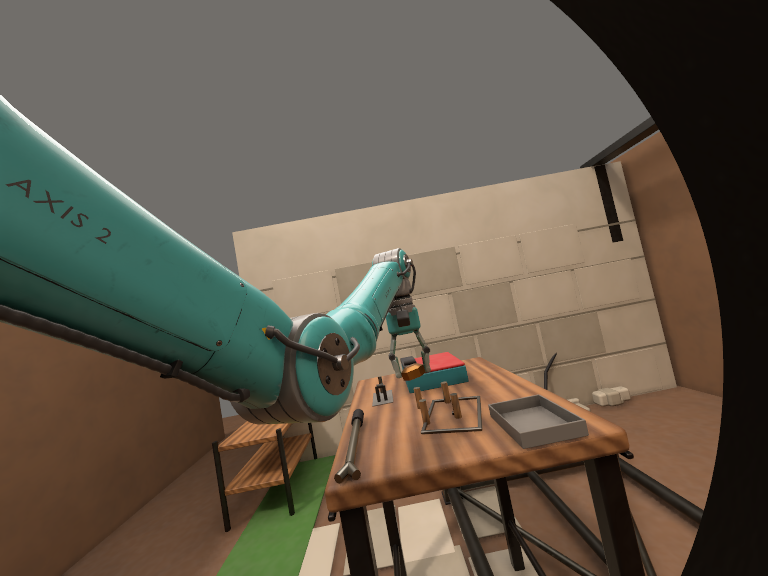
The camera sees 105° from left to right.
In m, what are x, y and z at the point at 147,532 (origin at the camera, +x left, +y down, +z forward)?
(1.398, 1.446, 1.738)

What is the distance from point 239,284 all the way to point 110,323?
0.08 metres

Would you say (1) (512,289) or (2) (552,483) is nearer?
(2) (552,483)

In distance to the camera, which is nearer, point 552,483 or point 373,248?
point 552,483

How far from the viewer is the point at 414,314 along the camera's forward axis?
2.100 ft

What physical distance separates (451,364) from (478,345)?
153.1cm

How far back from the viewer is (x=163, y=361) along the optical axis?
0.615 ft

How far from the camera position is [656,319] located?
2.33 metres

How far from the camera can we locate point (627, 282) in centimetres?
234.0

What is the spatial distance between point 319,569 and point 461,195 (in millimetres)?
2415

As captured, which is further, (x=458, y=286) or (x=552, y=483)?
(x=458, y=286)

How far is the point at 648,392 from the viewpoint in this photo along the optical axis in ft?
7.51

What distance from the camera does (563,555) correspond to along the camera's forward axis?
1.04 m

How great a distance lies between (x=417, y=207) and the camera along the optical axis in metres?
2.36

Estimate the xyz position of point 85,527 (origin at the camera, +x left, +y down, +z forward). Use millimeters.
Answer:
(1690, 1356, 1665)

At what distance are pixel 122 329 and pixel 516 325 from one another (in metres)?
2.47

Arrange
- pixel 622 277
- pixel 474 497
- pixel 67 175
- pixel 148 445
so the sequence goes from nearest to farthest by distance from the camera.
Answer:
1. pixel 67 175
2. pixel 474 497
3. pixel 148 445
4. pixel 622 277

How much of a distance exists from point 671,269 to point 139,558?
3.81 metres

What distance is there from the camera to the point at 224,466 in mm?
2427

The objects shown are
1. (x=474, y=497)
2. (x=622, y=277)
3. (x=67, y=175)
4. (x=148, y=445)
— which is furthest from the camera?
(x=622, y=277)

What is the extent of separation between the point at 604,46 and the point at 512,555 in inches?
59.83

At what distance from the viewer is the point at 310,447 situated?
2227 mm

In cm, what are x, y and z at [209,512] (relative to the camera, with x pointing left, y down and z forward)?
(108.0, 139.0, 182.0)
